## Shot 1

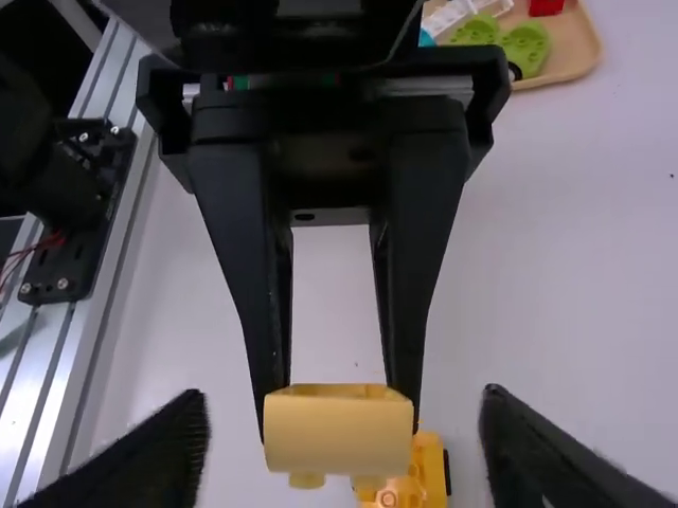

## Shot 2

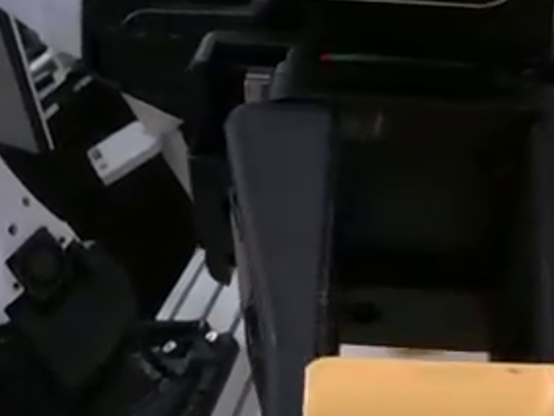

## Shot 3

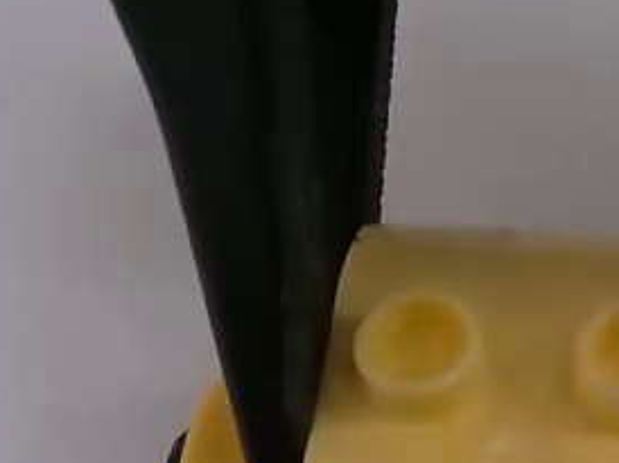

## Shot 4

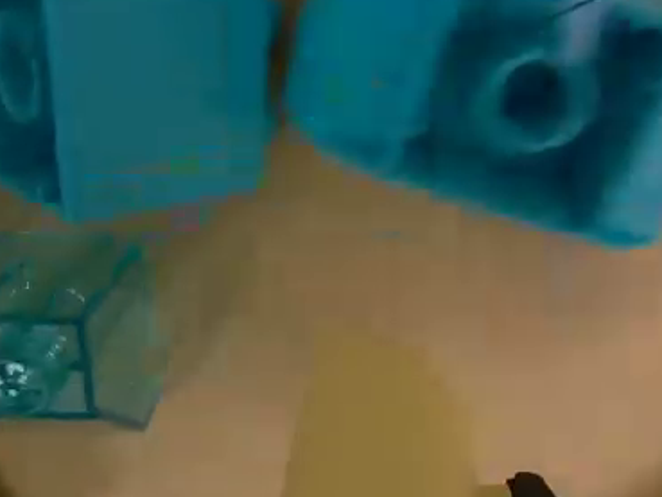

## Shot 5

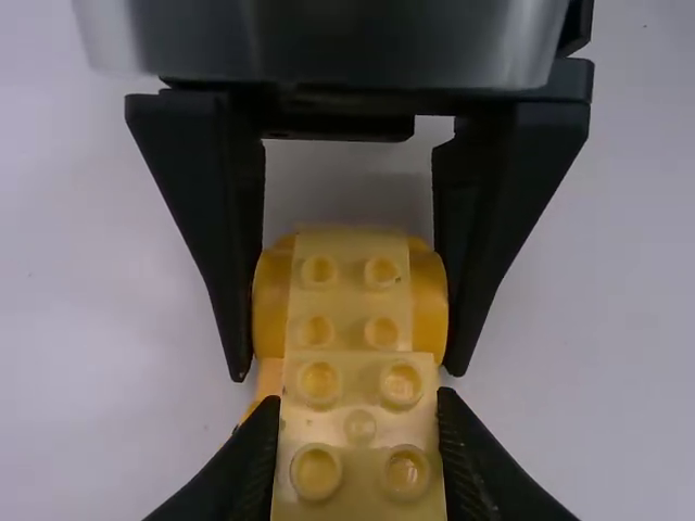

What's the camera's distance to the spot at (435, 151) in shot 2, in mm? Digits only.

148

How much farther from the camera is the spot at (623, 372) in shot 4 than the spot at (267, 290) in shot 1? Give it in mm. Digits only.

23

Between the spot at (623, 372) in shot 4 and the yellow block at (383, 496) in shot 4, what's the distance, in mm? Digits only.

76

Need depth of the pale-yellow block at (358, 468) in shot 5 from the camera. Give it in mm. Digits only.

80

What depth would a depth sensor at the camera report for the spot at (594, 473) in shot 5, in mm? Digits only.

126

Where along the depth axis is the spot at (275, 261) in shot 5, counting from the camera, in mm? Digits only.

114

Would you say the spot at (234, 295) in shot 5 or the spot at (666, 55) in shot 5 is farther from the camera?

spot at (666, 55) in shot 5

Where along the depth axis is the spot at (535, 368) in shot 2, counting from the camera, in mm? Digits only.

83

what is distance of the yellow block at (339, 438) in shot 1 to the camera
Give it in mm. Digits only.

88

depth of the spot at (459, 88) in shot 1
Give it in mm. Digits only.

114

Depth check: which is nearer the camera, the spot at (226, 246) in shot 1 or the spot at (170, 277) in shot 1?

spot at (226, 246) in shot 1

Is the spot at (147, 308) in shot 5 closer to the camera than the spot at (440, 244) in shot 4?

No.

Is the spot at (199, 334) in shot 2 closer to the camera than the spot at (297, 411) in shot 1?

No.

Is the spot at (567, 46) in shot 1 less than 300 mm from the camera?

No.

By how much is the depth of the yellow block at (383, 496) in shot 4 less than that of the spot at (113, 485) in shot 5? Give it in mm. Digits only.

56

